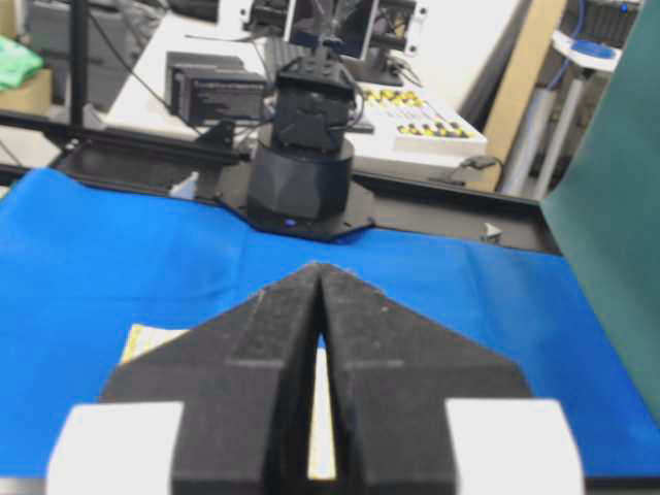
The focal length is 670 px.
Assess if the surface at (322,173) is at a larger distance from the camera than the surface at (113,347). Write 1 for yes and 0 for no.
1
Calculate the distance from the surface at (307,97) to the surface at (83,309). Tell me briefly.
About 29.6cm apart.
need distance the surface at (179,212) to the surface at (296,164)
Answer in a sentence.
The distance is about 14.8cm.
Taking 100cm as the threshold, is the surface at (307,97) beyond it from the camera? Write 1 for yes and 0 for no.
0
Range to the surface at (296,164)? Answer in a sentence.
Its depth is about 71.8cm.
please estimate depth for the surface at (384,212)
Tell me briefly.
About 88.1cm from the camera.
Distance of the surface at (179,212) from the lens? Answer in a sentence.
Its depth is about 75.8cm.
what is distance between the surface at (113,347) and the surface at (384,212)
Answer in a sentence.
I get 43.7cm.
